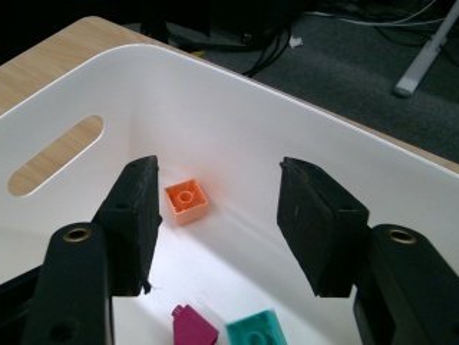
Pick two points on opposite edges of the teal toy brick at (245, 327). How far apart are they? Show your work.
True size ≈ 3.9 cm
Edge pixels: (225, 327), (280, 327)
Size in the image = 280 - 225 = 55 px
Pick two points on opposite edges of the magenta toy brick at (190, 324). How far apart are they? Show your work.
True size ≈ 2.7 cm
Edge pixels: (172, 324), (211, 324)
Size in the image = 211 - 172 = 39 px
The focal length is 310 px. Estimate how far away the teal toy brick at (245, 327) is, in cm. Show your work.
Distance = focal length * true size / size in the image = 310 * 3.9 / 55 = 22.0 cm
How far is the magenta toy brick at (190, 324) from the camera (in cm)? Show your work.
Distance = focal length * true size / size in the image = 310 * 2.7 / 39 = 21.5 cm
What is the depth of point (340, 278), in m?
0.08
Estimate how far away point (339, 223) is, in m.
0.07
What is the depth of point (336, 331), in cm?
23.3
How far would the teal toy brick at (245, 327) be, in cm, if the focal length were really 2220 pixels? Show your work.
Distance = focal length * true size / size in the image = 2220 * 3.9 / 55 = 157.4 cm
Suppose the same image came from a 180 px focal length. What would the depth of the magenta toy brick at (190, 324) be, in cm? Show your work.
Distance = focal length * true size / size in the image = 180 * 2.7 / 39 = 12.5 cm
